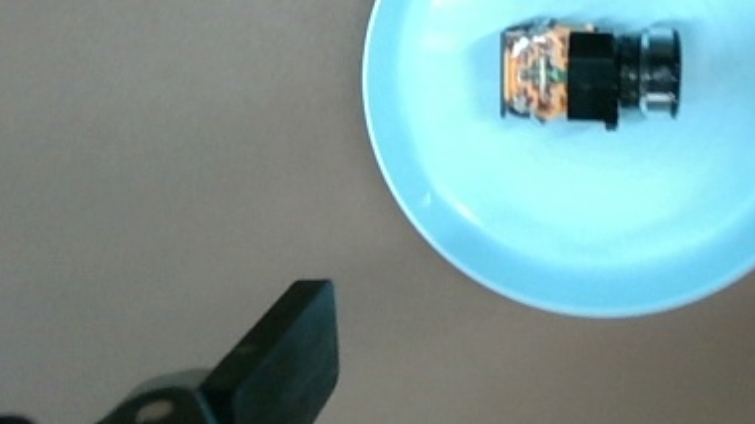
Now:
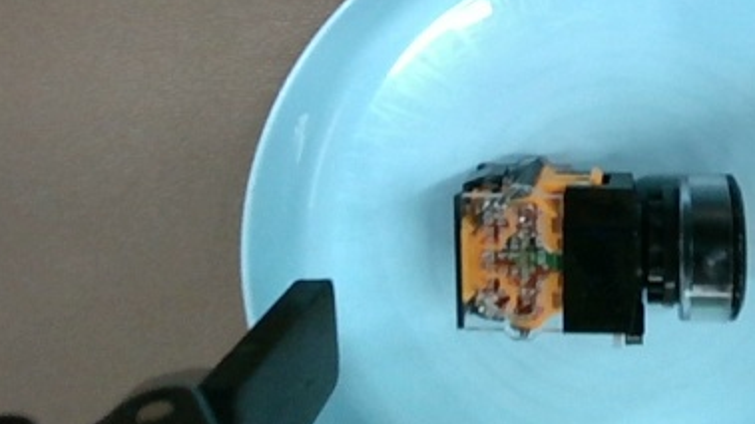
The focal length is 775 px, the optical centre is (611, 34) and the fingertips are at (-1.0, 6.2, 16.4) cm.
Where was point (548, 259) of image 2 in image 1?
[559, 74]
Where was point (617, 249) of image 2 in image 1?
[601, 69]
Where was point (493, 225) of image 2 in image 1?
[524, 52]
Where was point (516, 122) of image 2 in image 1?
out of view
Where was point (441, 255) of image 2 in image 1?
[488, 79]
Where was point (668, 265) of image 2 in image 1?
[633, 81]
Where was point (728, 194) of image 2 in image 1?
[672, 39]
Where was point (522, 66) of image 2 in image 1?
out of view
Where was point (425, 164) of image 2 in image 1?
[479, 22]
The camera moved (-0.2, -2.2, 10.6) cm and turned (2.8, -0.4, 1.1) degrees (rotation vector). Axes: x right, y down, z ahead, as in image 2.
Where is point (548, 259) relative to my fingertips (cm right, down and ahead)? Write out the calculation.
In image 1: (559, 74)
Lens distortion: small
Corrected for the turn = (559, 74) rotated by (-2.8, 0.4, -1.1) degrees = (565, 113)
Parallax in y = 113 - 259 = -146 px
Pixels from centre = 113 - 34 = 79 px
Depth = (focal length · move down - pixels from centre · move ahead) / parallax = (775 · (-2.2) - 79 · 10.6) / (-146) = (-1705 - 837.4) / (-146) = -2542.4 / (-146) = 17.4 cm
Right of the camera = (x - centre x) · depth / focal length = (548 - 611) · 17.4 / 775 = -1.4 cm
Down from the camera = (y - centre y) · depth / focal length = (259 - 34) · 17.4 / 775 = 5.1 cm
Offset = (right, down, depth) - fingertips = (-1.4, 5.1, 17.4) - (-1.0, 6.2, 16.4) = (-0.4, -1.1, 1.0) cm
Would the fingertips close on that exact spot? maybe
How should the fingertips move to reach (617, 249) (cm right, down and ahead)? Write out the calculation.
In image 1: (601, 69)
Lens distortion: small
Corrected for the turn = (601, 69) rotated by (-2.8, 0.4, -1.1) degrees = (607, 107)
Parallax in y = 107 - 249 = -142 px
Pixels from centre = 107 - 34 = 73 px
Depth = (focal length · move down - pixels from centre · move ahead) / parallax = (775 · (-2.2) - 73 · 10.6) / (-142) = (-1705 - 773.8) / (-142) = -2478.8 / (-142) = 17.5 cm
Right of the camera = (x - centre x) · depth / focal length = (617 - 611) · 17.5 / 775 = 0.1 cm
Down from the camera = (y - centre y) · depth / focal length = (249 - 34) · 17.5 / 775 = 4.9 cm
Offset = (right, down, depth) - fingertips = (0.1, 4.9, 17.5) - (-1.0, 6.2, 16.4) = (1.1, -1.3, 1.1) cm
Would the fingertips close on that exact spot? maybe
